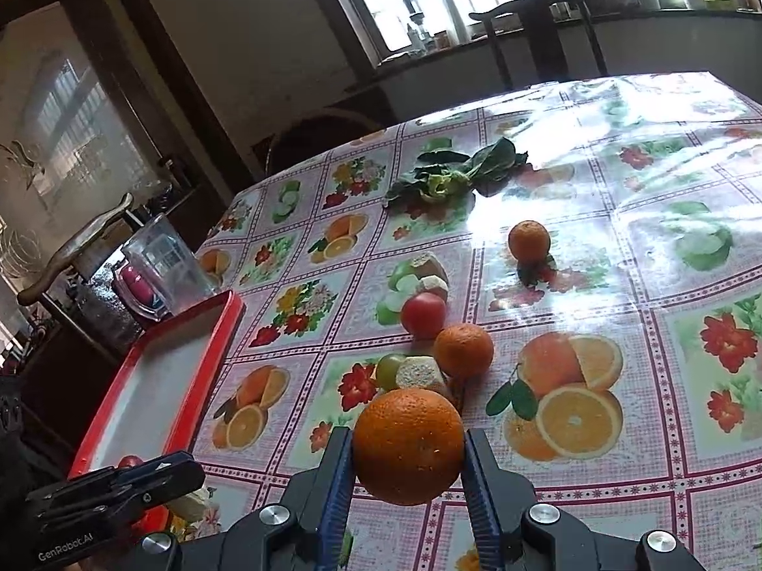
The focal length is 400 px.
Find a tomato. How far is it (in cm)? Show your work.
Pixel: (422, 317)
Edge pixels: (419, 338), (426, 292)
Size in the image = √((426 - 419)² + (338 - 292)²) = 47 px
Real size ≈ 3.3 cm
Depth = focal length · real size / size in the image = 400 · 3.3 / 47 = 28.1 cm
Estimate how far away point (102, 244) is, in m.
0.81
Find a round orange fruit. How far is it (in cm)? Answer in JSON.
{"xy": [527, 240], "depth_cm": 29.2}
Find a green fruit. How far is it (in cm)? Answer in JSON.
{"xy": [389, 364], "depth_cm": 25.9}
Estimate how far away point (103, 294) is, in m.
0.75
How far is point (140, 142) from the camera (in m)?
1.41
